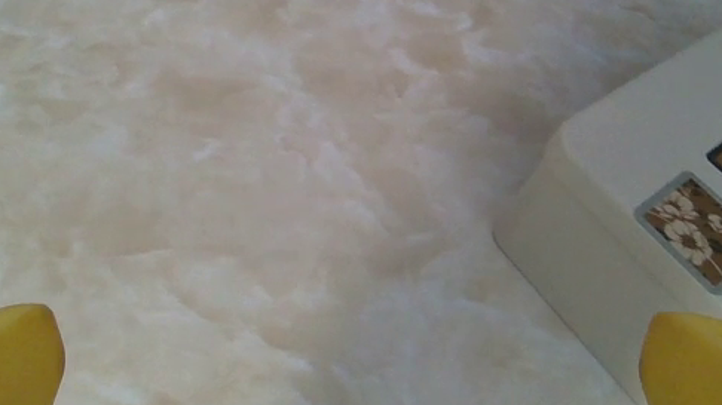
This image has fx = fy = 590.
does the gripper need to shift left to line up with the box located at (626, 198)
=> Nope
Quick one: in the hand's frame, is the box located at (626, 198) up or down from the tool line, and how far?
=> 0.049 metres down
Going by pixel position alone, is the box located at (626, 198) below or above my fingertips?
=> Above
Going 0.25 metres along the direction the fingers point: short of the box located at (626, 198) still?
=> Nope
